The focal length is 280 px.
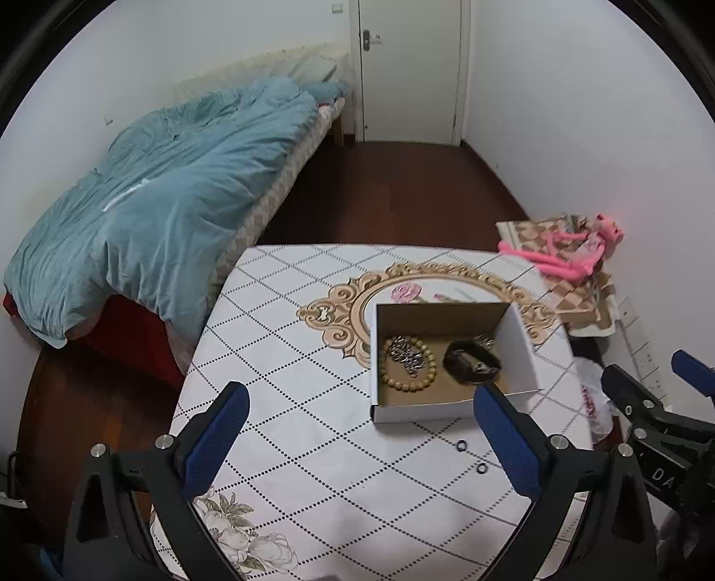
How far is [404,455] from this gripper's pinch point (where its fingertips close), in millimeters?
198

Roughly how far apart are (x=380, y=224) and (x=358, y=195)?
12.18 inches

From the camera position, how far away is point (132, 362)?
50.6cm

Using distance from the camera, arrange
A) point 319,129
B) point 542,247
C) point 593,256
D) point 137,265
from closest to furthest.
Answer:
point 137,265
point 593,256
point 542,247
point 319,129

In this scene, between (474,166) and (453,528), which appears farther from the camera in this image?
(474,166)

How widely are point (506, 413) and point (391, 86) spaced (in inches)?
96.29

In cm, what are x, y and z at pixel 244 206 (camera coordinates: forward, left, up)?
(53.1, 25.0, 21.0)

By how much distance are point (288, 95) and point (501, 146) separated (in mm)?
1321

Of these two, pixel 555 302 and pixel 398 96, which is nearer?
pixel 555 302

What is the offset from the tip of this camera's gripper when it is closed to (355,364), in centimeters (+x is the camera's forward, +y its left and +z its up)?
(21.4, 0.5, -4.2)

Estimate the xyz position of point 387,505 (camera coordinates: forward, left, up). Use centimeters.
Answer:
(23.3, -2.9, -21.4)

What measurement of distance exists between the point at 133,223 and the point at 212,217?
0.500 feet

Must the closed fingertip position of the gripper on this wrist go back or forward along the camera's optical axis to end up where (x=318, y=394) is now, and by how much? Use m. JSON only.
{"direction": "forward", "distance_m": 0.188}

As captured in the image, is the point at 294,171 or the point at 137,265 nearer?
the point at 137,265

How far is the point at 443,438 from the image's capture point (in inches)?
10.94

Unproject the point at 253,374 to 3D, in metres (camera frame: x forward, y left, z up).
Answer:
(0.335, 0.140, -0.093)

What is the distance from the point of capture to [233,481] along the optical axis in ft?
0.80

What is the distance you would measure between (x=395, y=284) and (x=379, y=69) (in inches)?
85.96

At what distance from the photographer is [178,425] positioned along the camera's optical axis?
28.1cm

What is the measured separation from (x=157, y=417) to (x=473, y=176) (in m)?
2.21

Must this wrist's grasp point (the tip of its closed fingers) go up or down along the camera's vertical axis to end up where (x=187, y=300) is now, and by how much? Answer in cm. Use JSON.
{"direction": "up", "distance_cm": 4.0}

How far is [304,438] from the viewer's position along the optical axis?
284 mm

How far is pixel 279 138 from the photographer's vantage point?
26.83 inches

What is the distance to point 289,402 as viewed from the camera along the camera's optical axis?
312mm

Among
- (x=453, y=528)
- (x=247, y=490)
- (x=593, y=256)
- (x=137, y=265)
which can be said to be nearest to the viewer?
(x=453, y=528)

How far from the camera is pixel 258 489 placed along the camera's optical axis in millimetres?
242

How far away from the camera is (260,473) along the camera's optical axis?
25.4cm
